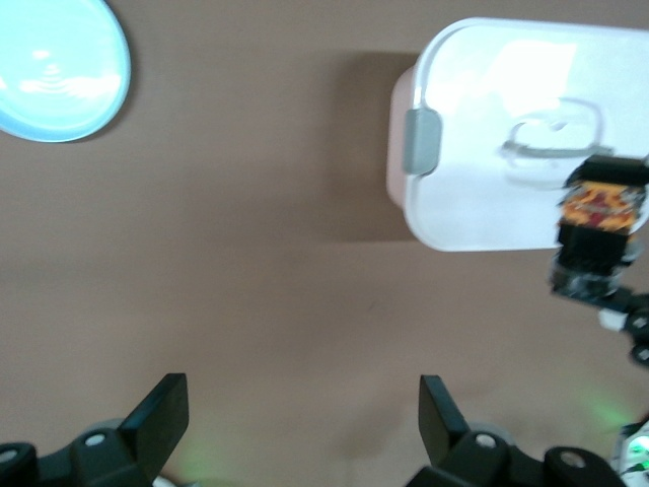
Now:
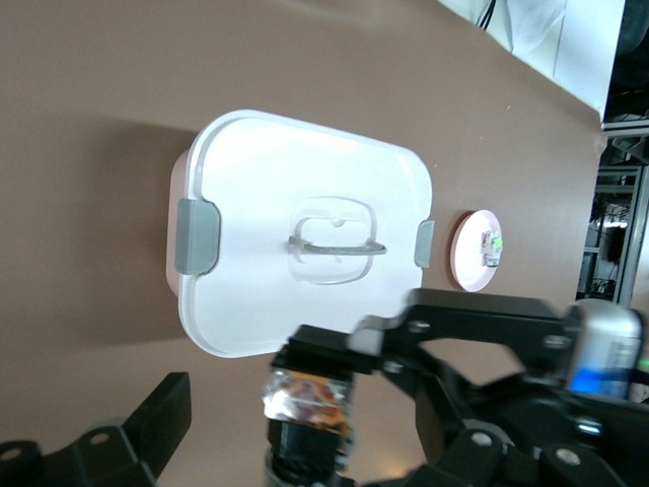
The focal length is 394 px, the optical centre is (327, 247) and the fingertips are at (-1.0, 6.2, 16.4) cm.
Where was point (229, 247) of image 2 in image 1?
[448, 152]
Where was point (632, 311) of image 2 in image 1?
out of view
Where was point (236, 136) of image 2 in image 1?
[459, 46]
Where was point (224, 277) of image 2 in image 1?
[443, 178]
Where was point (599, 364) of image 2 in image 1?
out of view
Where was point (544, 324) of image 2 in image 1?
out of view
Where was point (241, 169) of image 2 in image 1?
[461, 78]
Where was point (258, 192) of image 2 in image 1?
[476, 98]
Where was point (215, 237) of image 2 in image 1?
[437, 142]
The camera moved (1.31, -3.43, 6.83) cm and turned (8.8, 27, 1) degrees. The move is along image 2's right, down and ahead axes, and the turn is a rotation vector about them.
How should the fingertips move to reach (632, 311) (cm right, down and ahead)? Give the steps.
Same point in image 1: out of view, so can't triangulate
Depth by eye ≈ 19.5 cm
Right of the camera = (x - centre x) * depth / focal length = (632 - 327) * 19.5 / 394 = 15.1 cm
Down from the camera = (y - centre y) * depth / focal length = (311 - 247) * 19.5 / 394 = 3.2 cm
Offset = (right, down, depth) - fingertips = (15.1, 3.2, 19.5) - (-1.0, 6.2, 16.4) = (16.1, -3.0, 3.1) cm
If I closed now, would that point be between the fingertips? no
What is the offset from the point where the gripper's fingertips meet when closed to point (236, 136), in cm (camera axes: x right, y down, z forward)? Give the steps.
Same point in image 1: (459, 46)
Lens distortion: small
With the camera's turn undone = (459, 46) rotated by (-8.8, -27, -1) degrees = (263, 123)
Shift in x = 263 - 236 = 27 px
Pixels from centre = 263 - 327 = -64 px
Depth = (focal length * move right - pixels from centre * move ahead) / shift = (394 * 1.31 - (-64) * 6.83) / 27 = (516.14 - (-437.12)) / 27 = 953.26 / 27 = 35.3 cm
Right of the camera = (x - centre x) * depth / focal length = (236 - 327) * 35.3 / 394 = -8.2 cm
Down from the camera = (y - centre y) * depth / focal length = (136 - 247) * 35.3 / 394 = -9.9 cm
Offset = (right, down, depth) - fingertips = (-8.2, -9.9, 35.3) - (-1.0, 6.2, 16.4) = (-7.2, -16.1, 18.9) cm
If I closed now, would that point be between the fingertips? no
